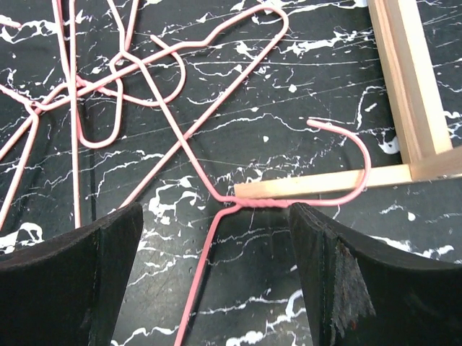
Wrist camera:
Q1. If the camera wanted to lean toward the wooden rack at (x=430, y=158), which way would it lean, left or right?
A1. right

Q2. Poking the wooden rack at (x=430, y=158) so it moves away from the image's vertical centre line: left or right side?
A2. left

